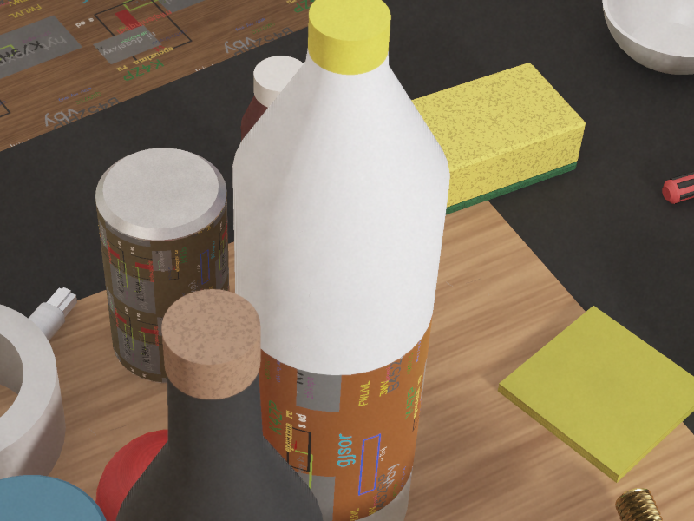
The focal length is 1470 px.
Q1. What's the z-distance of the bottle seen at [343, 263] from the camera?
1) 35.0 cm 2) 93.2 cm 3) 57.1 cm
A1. 3)

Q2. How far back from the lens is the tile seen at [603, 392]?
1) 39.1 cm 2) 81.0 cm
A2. 2)

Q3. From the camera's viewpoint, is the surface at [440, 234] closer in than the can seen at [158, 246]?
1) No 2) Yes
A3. 2)

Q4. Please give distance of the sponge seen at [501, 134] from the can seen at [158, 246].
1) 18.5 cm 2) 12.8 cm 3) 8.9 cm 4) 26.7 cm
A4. 4)

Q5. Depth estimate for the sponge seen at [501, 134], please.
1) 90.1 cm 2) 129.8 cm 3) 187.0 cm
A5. 1)

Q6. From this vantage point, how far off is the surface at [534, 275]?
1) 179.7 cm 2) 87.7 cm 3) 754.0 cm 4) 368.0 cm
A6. 2)

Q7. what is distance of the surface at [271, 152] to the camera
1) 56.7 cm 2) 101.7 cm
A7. 1)

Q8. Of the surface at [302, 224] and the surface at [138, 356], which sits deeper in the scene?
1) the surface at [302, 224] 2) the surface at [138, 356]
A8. 2)

